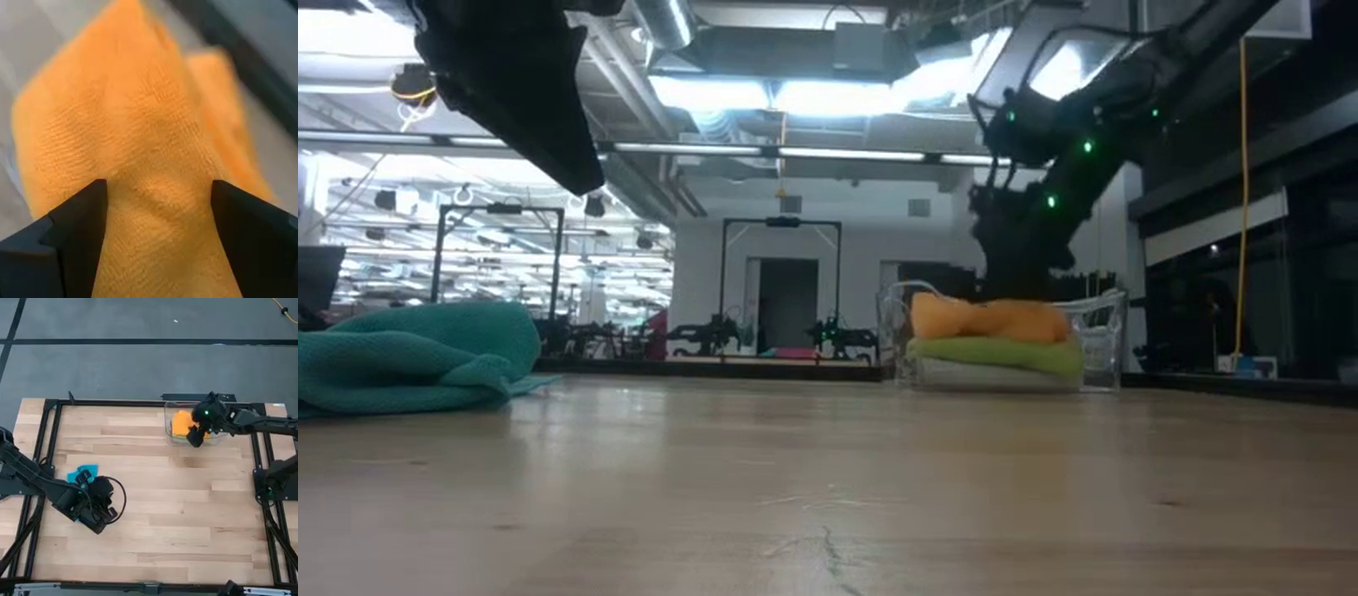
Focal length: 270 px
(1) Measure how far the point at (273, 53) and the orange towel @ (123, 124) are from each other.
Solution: My estimate is 187mm.
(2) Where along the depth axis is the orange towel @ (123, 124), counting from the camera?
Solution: It's 115mm away.
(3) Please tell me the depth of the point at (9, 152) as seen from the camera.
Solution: About 188mm from the camera.
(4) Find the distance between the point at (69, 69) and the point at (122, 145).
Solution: Around 45mm.
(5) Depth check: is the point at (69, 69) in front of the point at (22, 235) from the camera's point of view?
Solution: no
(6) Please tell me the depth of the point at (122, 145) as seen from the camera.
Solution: Its depth is about 114mm.
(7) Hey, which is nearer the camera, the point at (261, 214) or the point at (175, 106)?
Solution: The point at (261, 214), it seems.
